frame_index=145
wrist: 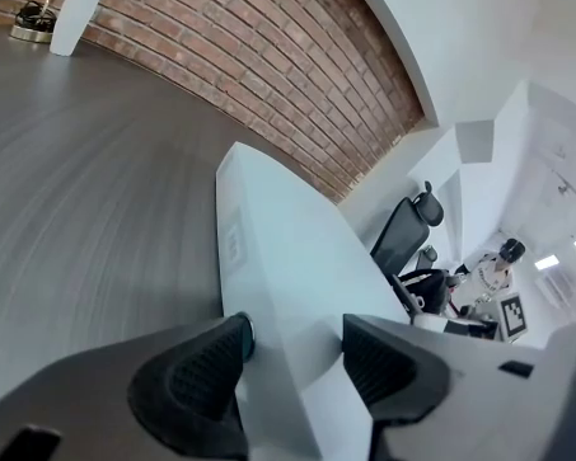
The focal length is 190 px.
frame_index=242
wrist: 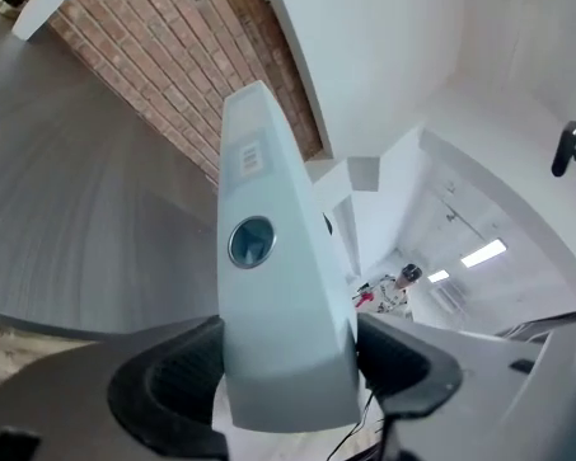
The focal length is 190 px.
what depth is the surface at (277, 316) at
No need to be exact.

Roughly 8 centimetres.

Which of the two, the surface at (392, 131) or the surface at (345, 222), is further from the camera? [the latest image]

The surface at (345, 222) is the more distant one.

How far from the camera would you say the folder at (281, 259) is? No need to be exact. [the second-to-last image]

Close to 12 centimetres.

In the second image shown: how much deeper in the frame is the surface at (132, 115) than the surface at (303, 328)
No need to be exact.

It's 44 centimetres deeper.

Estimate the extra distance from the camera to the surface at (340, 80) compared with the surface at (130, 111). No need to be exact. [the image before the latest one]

by 43 centimetres

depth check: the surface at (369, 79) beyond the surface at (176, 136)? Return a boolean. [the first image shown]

True

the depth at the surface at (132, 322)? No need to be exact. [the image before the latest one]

Estimated at 9 centimetres.

